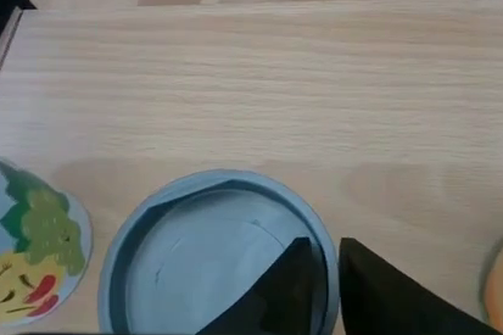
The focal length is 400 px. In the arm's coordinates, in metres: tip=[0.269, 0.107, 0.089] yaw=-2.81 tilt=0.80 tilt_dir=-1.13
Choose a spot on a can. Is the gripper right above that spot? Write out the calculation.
Can: at (211, 229)
Going straight down, the gripper lands at: (328, 286)
Gap right in the picture ≈ -0.032 m
Gap up in the picture ≈ 0.007 m
Picture right, in the arm's axes = (cos(yaw), sin(yaw)) = (cos(-2.81), sin(-2.81)) = (-0.946, -0.326)
Picture up, in the arm's axes = (-sin(yaw), cos(yaw)) = (0.326, -0.946)
Move = gap right × picture right + gap up × picture up = -0.032 × (-0.946, -0.326) + 0.007 × (0.326, -0.946) = (0.033, 0.004) m
New position = tip + move = (0.269, 0.107) + (0.033, 0.004) = (0.302, 0.111) m
Distance to move = √(0.033² + 0.004²) = 0.033 m
Lined up (within 0.02 m)? 0.033 ≥ 0.02, so no
